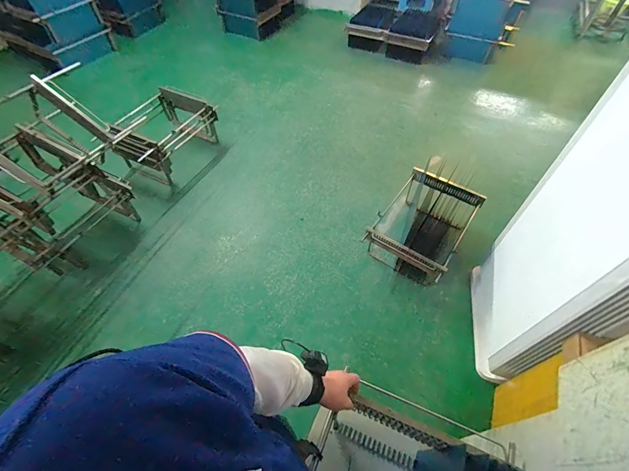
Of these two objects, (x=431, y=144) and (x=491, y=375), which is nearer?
(x=491, y=375)

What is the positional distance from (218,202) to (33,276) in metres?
0.99

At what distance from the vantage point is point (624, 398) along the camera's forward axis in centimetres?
49.5

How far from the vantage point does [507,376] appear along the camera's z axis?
1259 millimetres

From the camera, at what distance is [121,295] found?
5.667 ft

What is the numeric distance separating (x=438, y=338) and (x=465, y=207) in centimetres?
66.2

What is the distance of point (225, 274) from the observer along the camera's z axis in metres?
1.75

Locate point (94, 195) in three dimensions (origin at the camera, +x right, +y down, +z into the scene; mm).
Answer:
(-1247, -228, 1839)

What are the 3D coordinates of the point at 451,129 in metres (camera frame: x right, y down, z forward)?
(1.057, -0.816, 2.509)

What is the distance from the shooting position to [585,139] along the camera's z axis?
101.9 cm

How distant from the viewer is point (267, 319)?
156.9 cm

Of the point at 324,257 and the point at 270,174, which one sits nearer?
the point at 324,257

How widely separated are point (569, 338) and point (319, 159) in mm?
1701

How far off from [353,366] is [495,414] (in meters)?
0.57

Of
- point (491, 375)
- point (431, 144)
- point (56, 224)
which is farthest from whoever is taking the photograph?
point (431, 144)

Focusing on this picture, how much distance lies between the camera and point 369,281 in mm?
1696

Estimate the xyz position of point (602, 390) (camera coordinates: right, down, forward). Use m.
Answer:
(0.484, 0.260, 0.545)

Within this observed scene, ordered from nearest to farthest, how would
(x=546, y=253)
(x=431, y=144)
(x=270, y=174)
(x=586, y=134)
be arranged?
(x=586, y=134)
(x=546, y=253)
(x=270, y=174)
(x=431, y=144)

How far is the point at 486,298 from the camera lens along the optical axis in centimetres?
150.8

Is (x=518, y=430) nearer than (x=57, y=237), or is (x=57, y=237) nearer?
(x=518, y=430)

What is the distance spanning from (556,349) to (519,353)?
0.17 m

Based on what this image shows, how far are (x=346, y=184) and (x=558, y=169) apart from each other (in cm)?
120.4

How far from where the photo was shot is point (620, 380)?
51.7 centimetres
